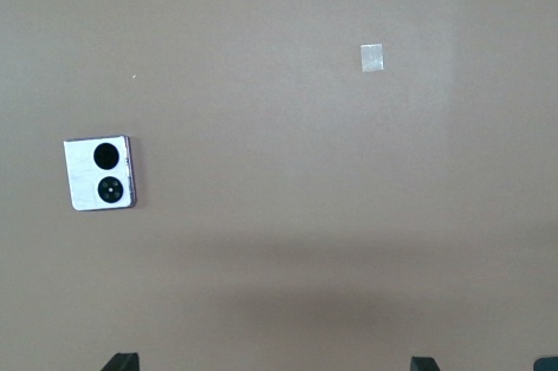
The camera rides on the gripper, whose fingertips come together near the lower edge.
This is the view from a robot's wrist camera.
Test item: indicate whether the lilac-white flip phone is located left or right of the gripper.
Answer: Left, no doubt.
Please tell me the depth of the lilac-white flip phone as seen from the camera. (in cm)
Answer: The camera is 54.1 centimetres from the lilac-white flip phone.
